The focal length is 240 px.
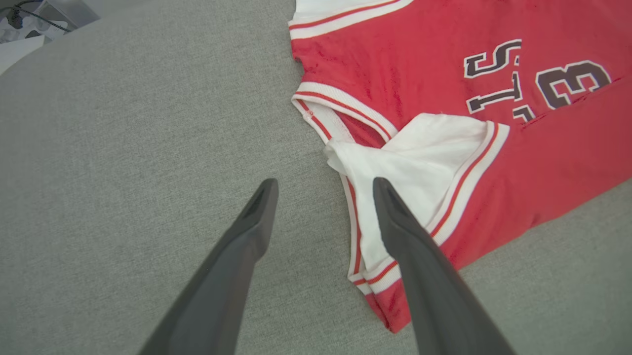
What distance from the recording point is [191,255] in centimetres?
18.4

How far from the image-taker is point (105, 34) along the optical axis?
0.237 m

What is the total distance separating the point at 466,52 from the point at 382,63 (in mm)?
79

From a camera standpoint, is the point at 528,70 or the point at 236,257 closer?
the point at 236,257

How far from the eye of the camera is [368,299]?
180mm

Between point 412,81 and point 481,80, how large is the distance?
60 mm

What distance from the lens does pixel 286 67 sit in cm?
21.7

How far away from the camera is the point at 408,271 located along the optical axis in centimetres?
7.0

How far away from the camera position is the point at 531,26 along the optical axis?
0.221 m

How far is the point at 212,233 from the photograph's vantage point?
187 millimetres

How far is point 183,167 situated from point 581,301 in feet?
1.157

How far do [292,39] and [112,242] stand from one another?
0.744 feet

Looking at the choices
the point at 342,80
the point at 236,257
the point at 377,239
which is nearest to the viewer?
the point at 236,257

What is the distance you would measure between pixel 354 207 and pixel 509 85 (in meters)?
0.178

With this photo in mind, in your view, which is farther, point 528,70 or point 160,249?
point 528,70

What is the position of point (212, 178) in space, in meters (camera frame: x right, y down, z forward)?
(-0.085, 0.008, 0.195)

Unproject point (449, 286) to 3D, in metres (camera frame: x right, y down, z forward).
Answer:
(0.033, 0.029, 0.058)

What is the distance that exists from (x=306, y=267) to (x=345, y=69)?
0.551ft

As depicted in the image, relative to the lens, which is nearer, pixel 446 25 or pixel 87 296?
pixel 87 296

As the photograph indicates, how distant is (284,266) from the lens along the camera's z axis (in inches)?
7.22

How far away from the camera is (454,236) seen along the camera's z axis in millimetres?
177

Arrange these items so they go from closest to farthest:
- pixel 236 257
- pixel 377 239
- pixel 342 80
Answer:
pixel 236 257 < pixel 377 239 < pixel 342 80

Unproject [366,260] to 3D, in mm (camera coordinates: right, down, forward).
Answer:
(36, 67, 173)
